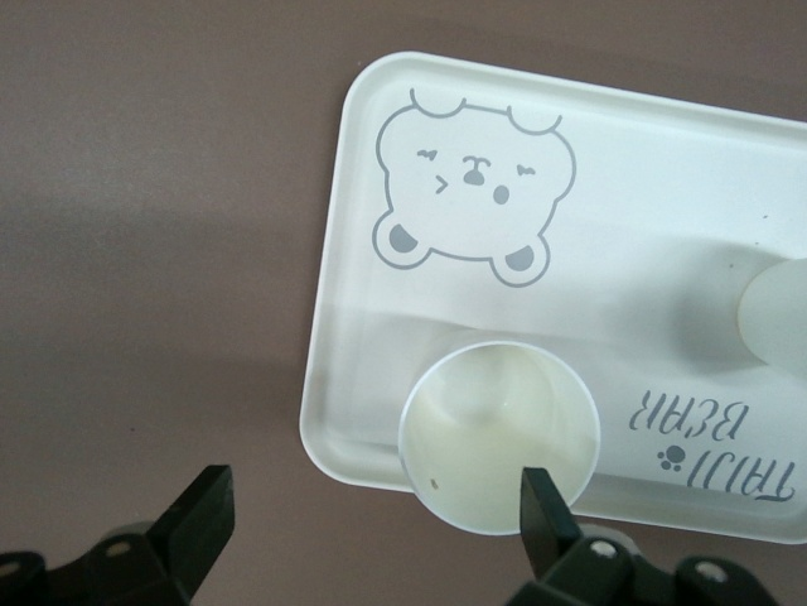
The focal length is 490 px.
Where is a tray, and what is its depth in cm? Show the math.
Pixel: (598, 224)
Edge pixels: (322, 260), (734, 316)
Size in the image = sqrt((734 - 322)^2 + (316 - 260)^2) = 416 px
Real size: about 22.4 cm
Distance = focal length * real size / size in the image = 490 * 22.4 / 416 = 26.4 cm
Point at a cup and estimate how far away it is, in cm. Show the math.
Pixel: (772, 312)
Edge pixels: (772, 267), (772, 365)
Size in the image = 365 - 267 = 98 px
Real size: about 5.2 cm
Distance = focal length * real size / size in the image = 490 * 5.2 / 98 = 26.0 cm
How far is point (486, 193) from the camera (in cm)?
25.2
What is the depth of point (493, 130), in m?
0.248
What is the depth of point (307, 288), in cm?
25.9
